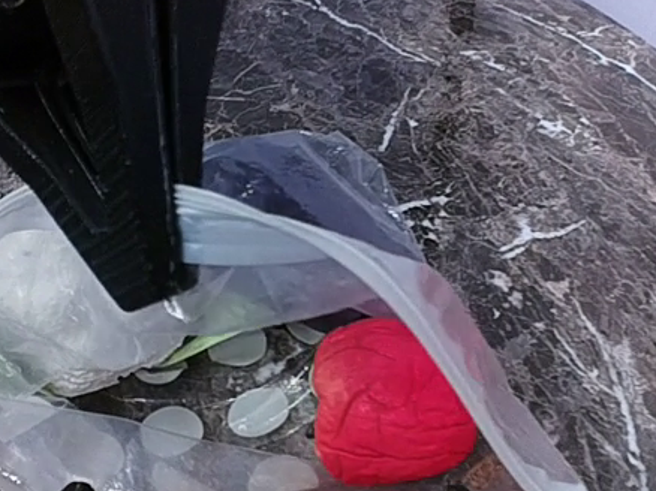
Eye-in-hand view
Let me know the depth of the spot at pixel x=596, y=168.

34 centimeters

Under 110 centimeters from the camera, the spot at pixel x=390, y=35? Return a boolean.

true

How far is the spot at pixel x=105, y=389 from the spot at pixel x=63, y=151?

18 centimeters

